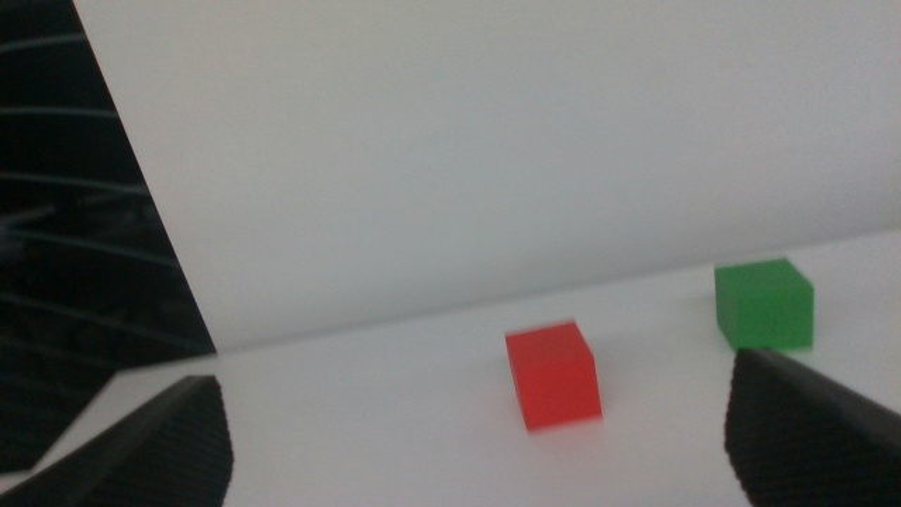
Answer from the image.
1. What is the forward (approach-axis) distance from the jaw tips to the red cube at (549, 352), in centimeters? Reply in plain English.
The gripper's remaining advance to be level with the red cube at (549, 352) is 24.9 centimeters.
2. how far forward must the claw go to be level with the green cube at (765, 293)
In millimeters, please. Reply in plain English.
Along the tool axis, the green cube at (765, 293) sits beyond the tool tip by 284 millimeters.
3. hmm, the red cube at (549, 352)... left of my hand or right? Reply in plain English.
With the gripper as reference, the red cube at (549, 352) sits to the right.
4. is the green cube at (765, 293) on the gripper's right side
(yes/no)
Yes
